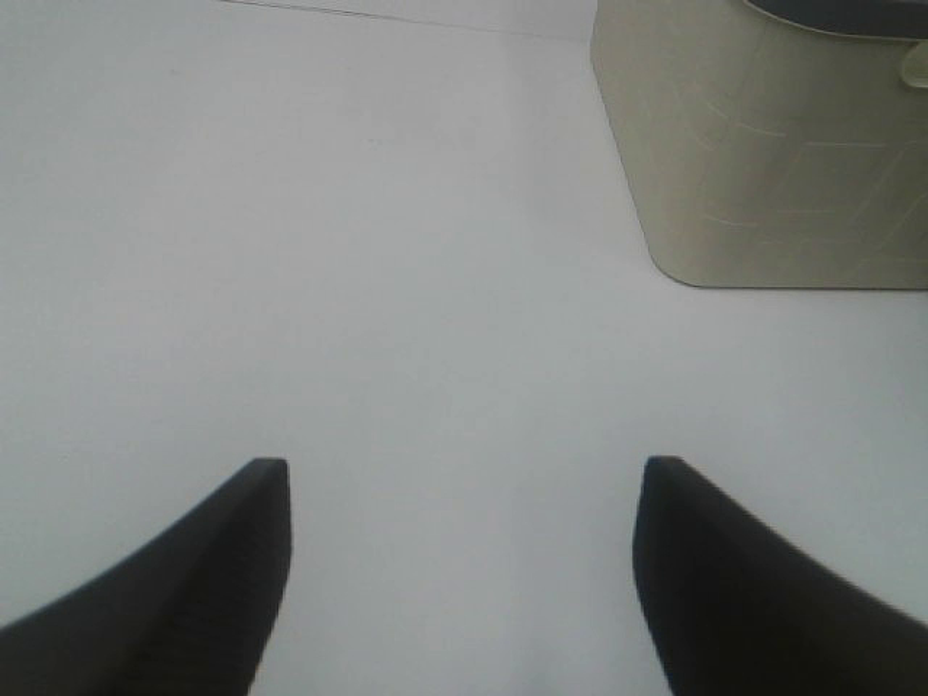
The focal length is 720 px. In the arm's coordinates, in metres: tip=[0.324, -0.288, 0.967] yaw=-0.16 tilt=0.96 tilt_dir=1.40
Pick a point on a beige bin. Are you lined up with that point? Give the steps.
Beige bin: pixel (769, 161)
Where the gripper would land if it went straight down: below the image
Error right in the image ≈ 0.168 m
Error up in the image ≈ 0.241 m
Image right, in the arm's axes = (cos(yaw), sin(yaw)) = (cos(-0.16), sin(-0.16)) = (0.987, -0.159)
Image up, in the arm's axes = (-sin(yaw), cos(yaw)) = (0.159, 0.987)
Move = error right × image right + error up × image up = 0.168 × (0.987, -0.159) + 0.241 × (0.159, 0.987) = (0.204, 0.211) m
Target = tip + move = (0.324, -0.288) + (0.204, 0.211) = (0.528, -0.077) m
Distance to move = √(0.204² + 0.211²) = 0.293 m
Lined up (within 0.02 m)? 0.293 ≥ 0.02, so no
